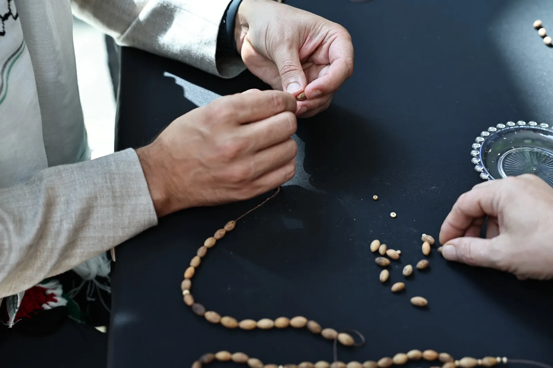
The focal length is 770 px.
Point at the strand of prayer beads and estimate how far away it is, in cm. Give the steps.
Pixel: (248, 322)
Edge pixels: (190, 261), (348, 346)
Size in the image = sqrt((348 - 190)^2 + (346 - 261)^2) = 179 px
Physical size ≈ 16.5 cm
Depth = focal length * physical size / size in the image = 770 * 16.5 / 179 = 71.0 cm
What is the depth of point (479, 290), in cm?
73.9
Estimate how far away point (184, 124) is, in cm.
79.8
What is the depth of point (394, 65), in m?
0.970
